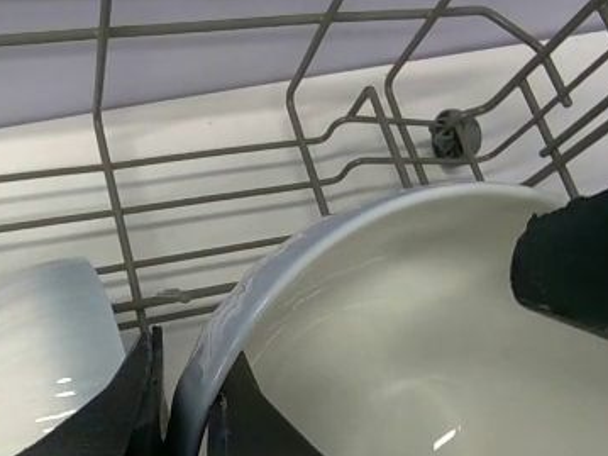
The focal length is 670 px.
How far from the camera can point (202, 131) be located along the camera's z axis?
377 millimetres

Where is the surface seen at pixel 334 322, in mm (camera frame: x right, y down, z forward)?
(8, 24, 171)

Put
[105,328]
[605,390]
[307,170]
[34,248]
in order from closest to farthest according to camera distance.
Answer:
[605,390] → [105,328] → [34,248] → [307,170]

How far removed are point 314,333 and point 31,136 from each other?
0.787 feet

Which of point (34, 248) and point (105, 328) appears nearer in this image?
point (105, 328)

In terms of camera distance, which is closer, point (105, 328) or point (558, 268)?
point (558, 268)

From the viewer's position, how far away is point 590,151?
1.571ft

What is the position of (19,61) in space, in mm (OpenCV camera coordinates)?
(-129, -76, 293)

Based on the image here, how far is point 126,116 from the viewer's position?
36.4 centimetres

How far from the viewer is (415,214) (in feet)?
0.463

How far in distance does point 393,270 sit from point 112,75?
0.219 meters

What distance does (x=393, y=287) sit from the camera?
0.170 meters

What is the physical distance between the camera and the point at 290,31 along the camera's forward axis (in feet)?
1.154

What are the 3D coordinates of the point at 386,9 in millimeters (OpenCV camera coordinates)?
(41, -112, 356)

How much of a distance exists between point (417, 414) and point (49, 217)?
22.4 centimetres

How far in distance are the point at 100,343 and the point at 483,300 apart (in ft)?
0.356

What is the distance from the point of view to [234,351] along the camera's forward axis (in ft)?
0.357

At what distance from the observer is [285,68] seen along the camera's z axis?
15.36 inches

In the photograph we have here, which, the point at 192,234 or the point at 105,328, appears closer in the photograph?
the point at 105,328

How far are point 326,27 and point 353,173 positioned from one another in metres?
0.093

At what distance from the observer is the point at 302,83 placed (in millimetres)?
409

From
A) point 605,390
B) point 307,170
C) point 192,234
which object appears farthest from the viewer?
point 307,170

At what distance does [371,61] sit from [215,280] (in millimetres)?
172
